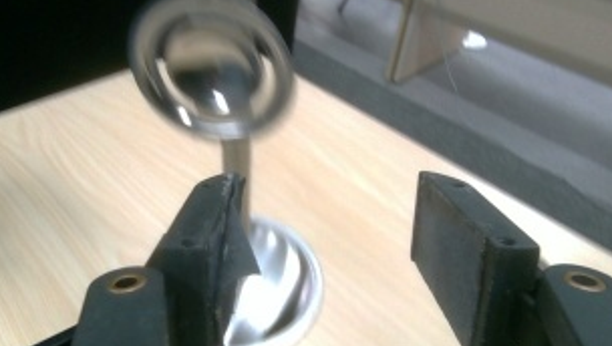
The surface at <254, 184>: less than 70 centimetres from camera?
[A] Yes
[B] No
Answer: A
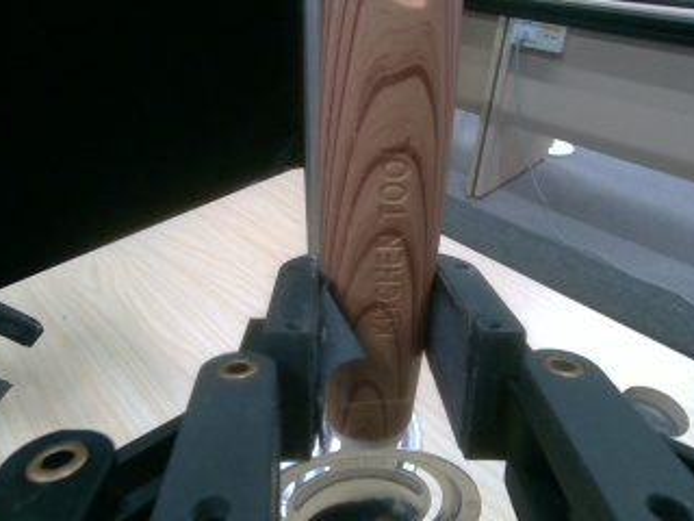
The surface at <66, 68>: less than 230 centimetres from camera?
[A] No
[B] Yes
Answer: B
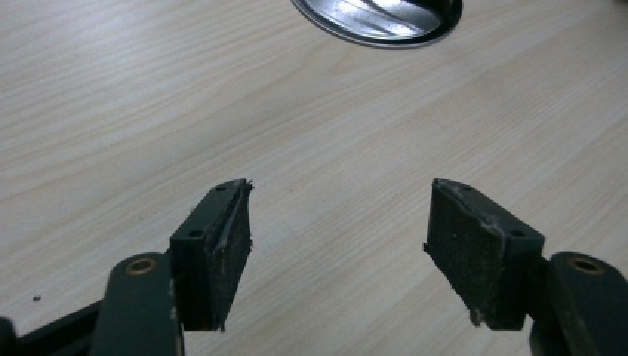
The surface at <99, 220>: less than 40 centimetres from camera?
[A] Yes
[B] No
Answer: A
